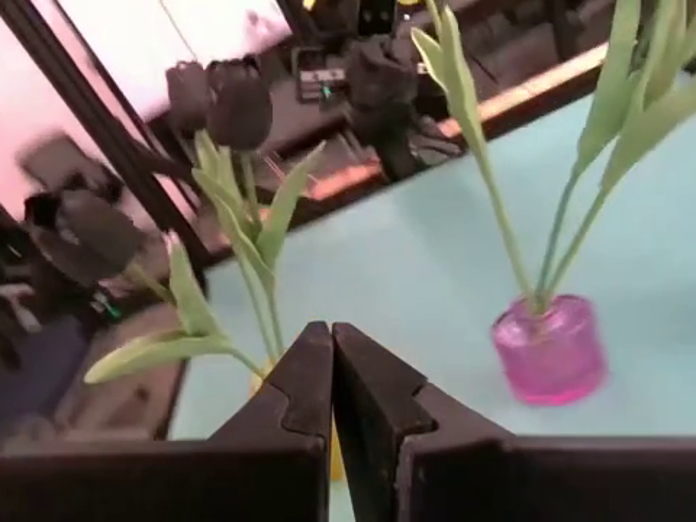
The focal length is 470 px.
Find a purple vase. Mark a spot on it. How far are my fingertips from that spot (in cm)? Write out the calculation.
Where the fingertips would meet: pixel (338, 342), depth ≈ 10.9 cm
Purple vase: pixel (547, 342), depth ≈ 31.8 cm
Forward = object depth − fingertip depth = 31.8 − 10.9 = 20.9 cm
Right of the fingertips ≈ 16.2 cm
Down from the fingertips ≈ 3.6 cm
Total distance = √(forward² + right² + down²) = √(20.9² + 16.2² + 3.6²) = 26.7 cm
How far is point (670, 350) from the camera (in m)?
0.339
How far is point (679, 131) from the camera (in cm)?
51.1
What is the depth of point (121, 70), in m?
3.083
